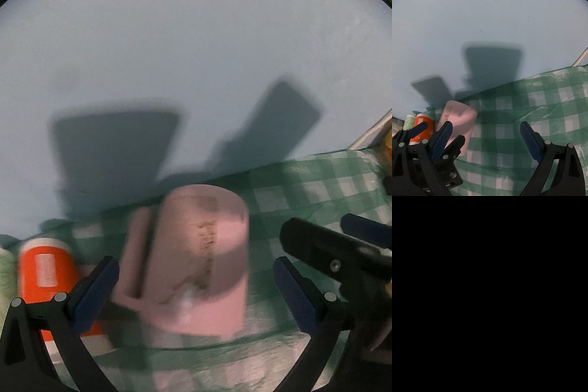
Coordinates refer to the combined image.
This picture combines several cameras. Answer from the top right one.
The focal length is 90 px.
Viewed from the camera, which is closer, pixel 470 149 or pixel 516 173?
pixel 516 173

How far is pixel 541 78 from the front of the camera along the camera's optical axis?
0.17m

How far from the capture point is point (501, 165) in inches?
5.70

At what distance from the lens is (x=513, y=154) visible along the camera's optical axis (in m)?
0.15

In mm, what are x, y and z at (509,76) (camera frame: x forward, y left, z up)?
(183, -41, 43)

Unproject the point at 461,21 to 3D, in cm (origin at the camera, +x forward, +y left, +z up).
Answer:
(7.5, 3.1, 8.7)

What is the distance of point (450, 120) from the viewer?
145mm

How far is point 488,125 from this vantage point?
0.617 ft

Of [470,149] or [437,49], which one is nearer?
[437,49]

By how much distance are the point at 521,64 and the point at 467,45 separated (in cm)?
9.7

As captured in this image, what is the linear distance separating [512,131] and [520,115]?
0.04 metres

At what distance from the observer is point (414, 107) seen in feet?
0.86

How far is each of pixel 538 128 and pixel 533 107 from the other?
1.60 inches

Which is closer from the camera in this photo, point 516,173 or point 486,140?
point 516,173

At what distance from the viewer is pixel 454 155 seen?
91mm

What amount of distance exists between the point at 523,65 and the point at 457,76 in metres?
0.12

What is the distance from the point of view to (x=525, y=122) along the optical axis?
0.11 meters
